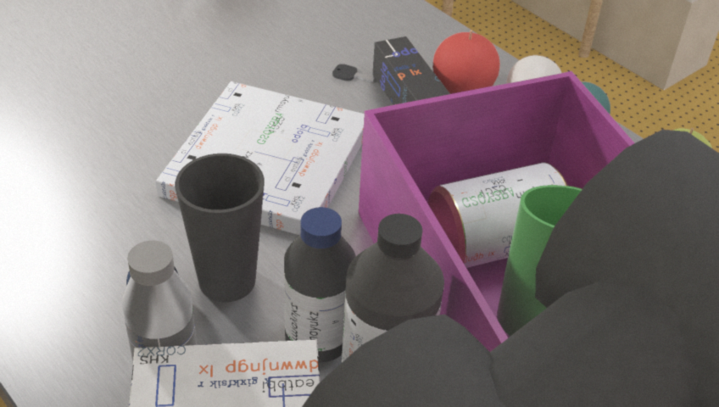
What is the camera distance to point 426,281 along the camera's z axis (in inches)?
25.96

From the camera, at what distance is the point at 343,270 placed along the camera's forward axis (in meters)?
0.705

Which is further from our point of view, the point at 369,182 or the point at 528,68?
the point at 528,68

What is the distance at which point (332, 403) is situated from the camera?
0.365 meters

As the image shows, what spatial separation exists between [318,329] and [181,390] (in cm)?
13.0

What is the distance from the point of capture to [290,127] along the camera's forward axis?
3.105ft

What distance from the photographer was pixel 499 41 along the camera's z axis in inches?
102.26

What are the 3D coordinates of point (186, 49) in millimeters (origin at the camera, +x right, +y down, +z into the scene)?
(-194, -172, 1071)

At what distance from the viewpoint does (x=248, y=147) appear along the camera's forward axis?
3.022 feet

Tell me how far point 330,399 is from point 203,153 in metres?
0.576

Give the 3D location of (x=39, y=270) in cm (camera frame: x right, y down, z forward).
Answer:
(-27.5, 5.7, 82.2)

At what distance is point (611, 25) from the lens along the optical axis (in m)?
2.504

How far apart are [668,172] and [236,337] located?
465 mm

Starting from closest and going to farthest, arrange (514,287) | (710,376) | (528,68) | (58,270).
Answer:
1. (710,376)
2. (514,287)
3. (58,270)
4. (528,68)

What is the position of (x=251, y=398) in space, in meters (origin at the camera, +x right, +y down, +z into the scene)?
(-0.073, 0.131, 0.642)

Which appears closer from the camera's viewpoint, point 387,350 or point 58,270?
point 387,350

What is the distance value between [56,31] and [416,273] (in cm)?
62.6

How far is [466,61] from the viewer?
38.63 inches

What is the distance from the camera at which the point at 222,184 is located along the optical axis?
0.785 m

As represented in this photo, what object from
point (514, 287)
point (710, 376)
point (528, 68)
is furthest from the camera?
point (528, 68)

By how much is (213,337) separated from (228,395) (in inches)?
5.45

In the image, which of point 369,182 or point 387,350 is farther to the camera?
point 369,182
